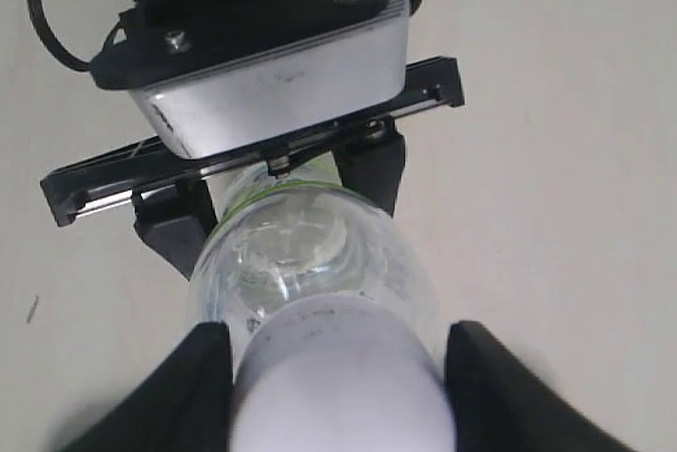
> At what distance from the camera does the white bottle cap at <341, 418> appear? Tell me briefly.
The distance from the camera to the white bottle cap at <341, 418> is 10 centimetres.
